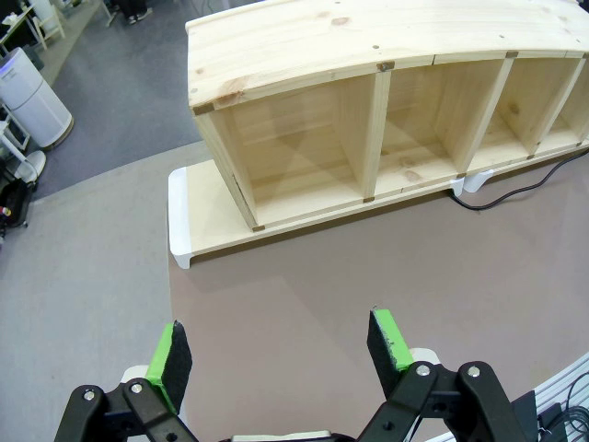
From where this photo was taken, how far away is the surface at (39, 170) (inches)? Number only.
77.2
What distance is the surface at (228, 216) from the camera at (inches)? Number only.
22.8
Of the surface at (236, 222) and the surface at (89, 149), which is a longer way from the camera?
surface at (89, 149)
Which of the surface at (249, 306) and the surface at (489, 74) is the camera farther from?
surface at (249, 306)
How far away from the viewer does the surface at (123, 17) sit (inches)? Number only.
122.8
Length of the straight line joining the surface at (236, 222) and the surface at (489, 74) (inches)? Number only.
18.1
